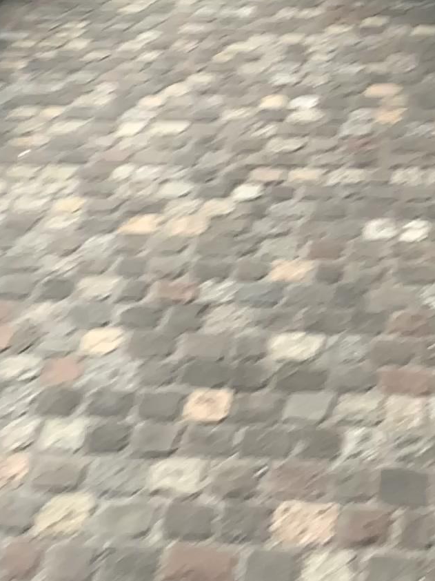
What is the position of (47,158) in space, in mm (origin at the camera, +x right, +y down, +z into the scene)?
(-486, -382, 3220)

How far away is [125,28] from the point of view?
4.13 metres

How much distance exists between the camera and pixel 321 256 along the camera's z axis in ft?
8.62

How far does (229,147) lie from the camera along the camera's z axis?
318cm

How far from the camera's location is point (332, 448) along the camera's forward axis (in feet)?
6.78

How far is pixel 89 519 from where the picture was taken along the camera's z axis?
197cm

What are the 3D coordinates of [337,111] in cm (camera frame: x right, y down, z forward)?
(36, -55, 333)

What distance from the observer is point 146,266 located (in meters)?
2.67

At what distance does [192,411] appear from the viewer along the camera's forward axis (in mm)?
2194

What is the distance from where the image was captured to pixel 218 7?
426 centimetres

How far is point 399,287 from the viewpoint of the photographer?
248cm
